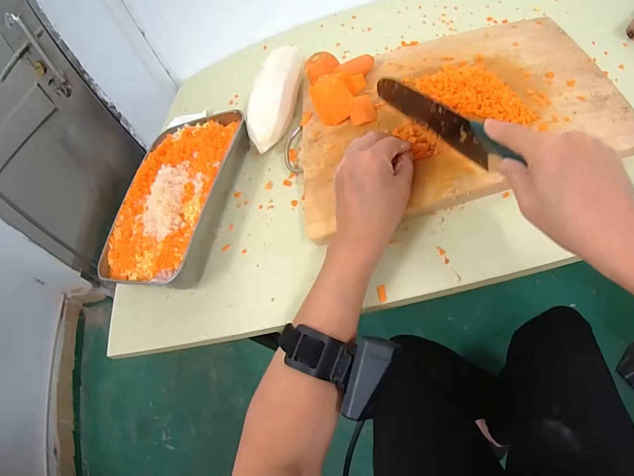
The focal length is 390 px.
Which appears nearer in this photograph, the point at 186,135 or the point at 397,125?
the point at 397,125

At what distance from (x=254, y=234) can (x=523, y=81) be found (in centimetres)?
35.6

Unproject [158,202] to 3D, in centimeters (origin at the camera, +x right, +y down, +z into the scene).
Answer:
(-19.9, -4.3, 44.5)

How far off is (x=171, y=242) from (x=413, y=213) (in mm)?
272

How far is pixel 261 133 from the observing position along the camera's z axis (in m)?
0.47

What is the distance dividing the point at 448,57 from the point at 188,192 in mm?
372

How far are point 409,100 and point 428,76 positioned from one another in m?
0.10

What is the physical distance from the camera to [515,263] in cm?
29.6

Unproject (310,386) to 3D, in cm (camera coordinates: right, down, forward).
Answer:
(-1.0, 11.6, 28.9)

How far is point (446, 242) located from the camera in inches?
13.10

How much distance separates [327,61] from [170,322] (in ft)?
1.23

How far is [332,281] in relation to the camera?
0.32 metres

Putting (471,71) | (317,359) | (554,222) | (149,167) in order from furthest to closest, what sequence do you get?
1. (149,167)
2. (471,71)
3. (317,359)
4. (554,222)

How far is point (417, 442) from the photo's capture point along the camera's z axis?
499 mm

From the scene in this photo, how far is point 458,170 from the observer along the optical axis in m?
0.34

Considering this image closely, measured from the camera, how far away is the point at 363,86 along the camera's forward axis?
17.92 inches

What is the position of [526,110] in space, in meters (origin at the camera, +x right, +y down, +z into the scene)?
(0.214, -0.140, 0.345)

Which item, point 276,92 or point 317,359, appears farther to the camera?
point 276,92

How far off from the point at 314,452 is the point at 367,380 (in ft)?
0.27

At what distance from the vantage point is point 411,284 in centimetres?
32.8

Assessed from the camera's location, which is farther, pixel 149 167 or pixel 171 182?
pixel 149 167

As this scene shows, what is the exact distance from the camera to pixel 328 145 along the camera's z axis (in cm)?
43.5

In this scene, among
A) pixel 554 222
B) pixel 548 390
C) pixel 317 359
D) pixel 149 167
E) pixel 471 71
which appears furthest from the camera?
pixel 149 167
